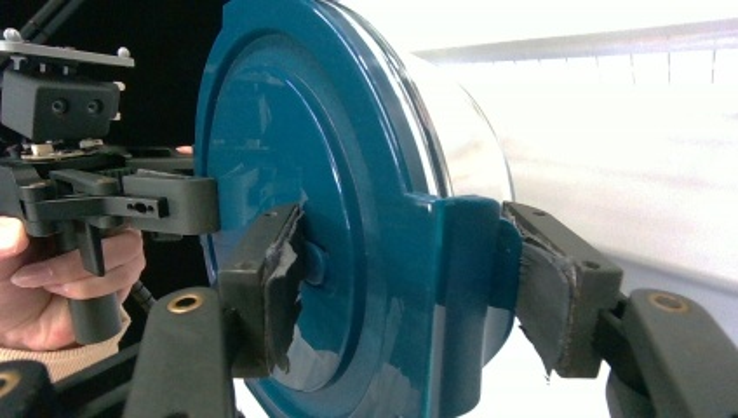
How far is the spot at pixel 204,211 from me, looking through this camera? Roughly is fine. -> 0.17 meters
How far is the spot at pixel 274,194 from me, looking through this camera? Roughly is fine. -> 0.12 meters
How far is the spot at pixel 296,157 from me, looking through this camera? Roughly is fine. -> 0.10 meters
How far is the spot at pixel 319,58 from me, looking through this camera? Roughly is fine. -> 0.09 meters
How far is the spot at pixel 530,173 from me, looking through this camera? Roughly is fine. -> 0.34 meters
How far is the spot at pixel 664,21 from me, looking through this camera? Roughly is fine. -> 0.35 meters
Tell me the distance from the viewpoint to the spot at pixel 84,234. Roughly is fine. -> 0.18 meters
